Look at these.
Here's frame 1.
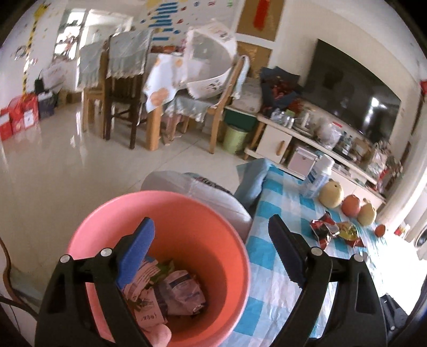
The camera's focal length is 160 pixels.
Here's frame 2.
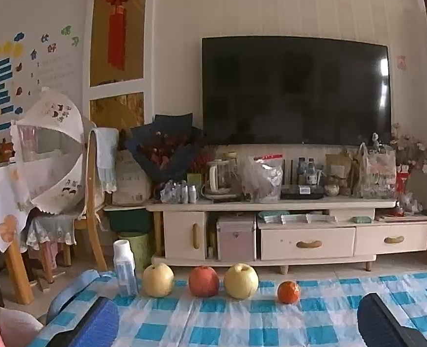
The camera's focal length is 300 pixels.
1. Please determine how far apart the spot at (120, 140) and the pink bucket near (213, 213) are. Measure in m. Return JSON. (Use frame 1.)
{"value_m": 1.419}
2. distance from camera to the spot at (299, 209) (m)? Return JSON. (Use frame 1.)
{"value_m": 0.362}
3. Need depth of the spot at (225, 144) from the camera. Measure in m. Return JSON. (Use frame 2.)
{"value_m": 1.871}
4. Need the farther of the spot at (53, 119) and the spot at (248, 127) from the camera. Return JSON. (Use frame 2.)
{"value": "spot at (248, 127)"}
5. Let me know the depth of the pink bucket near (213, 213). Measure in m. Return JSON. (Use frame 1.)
{"value_m": 0.215}
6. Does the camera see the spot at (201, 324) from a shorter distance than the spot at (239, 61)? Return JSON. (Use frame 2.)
{"value": true}
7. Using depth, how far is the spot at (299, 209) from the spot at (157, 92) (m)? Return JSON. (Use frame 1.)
{"value_m": 1.086}
